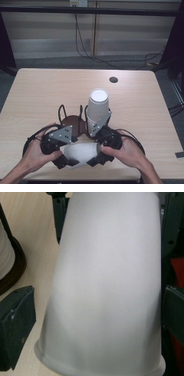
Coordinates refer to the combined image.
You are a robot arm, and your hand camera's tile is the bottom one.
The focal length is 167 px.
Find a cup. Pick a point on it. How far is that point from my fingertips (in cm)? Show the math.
Where the fingertips would meet: at (96, 295), depth ≈ 11.4 cm
Cup: at (107, 288), depth ≈ 7.3 cm
Forward = object depth - fingertip depth = 7.3 - 11.4 = -4.1 cm
Right of the fingertips ≈ 0.2 cm
Down from the fingertips ≈ -0.6 cm
Total distance = √(forward² + right² + down²) = √((-4.1)² + 0.2² + (-0.6)²) = 4.1 cm
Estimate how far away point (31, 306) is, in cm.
9.4
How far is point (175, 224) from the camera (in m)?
0.097
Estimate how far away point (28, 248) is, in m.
0.240
